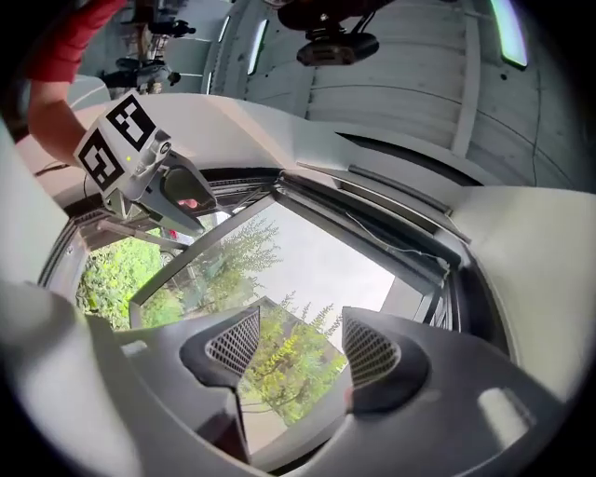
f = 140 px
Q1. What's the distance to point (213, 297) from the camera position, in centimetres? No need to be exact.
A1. about 37 centimetres

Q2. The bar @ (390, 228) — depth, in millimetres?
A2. about 337 millimetres

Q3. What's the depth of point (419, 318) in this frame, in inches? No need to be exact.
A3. about 9 inches

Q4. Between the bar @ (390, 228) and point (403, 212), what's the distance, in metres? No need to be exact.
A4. about 0.69 metres

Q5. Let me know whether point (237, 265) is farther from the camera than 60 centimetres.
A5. no

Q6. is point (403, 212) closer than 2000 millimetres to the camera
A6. yes

